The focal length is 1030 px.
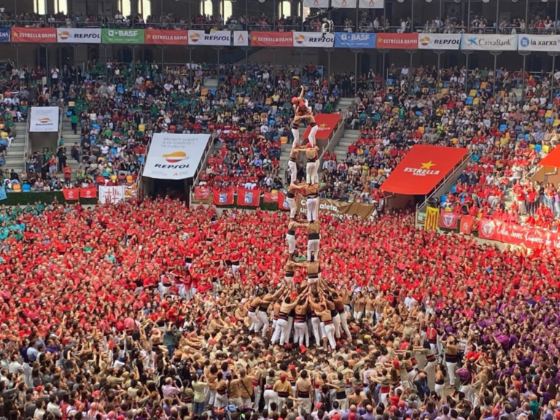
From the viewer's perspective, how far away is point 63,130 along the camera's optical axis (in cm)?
5251

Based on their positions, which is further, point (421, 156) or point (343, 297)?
point (421, 156)

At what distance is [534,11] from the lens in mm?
52530

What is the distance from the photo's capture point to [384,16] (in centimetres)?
5439

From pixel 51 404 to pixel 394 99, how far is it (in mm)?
34156

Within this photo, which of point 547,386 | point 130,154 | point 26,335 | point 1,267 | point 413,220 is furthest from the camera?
point 130,154

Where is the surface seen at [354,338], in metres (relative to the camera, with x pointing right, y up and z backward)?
(2.03, -3.54, -28.27)

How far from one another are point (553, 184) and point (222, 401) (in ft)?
73.6

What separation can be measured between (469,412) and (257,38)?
3542 centimetres

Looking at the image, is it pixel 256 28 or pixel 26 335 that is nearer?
pixel 26 335

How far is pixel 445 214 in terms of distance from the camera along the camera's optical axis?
40239 mm

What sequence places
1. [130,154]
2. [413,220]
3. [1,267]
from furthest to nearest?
[130,154] → [413,220] → [1,267]

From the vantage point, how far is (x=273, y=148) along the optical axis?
49301 mm

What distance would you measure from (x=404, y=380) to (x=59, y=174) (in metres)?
28.1

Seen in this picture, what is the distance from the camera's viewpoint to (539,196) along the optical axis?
39.7m

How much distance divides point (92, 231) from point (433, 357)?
55.3ft

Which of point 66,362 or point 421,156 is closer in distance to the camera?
point 66,362

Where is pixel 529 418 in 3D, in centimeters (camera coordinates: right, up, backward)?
(476, -398, -1958)

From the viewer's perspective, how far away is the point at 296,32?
172ft

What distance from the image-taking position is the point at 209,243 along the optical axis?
3603cm

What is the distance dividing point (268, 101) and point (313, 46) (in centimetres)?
366

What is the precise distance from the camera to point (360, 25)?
2142 inches

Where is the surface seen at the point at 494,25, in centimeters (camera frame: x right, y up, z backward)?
(1065, 916, -5105)
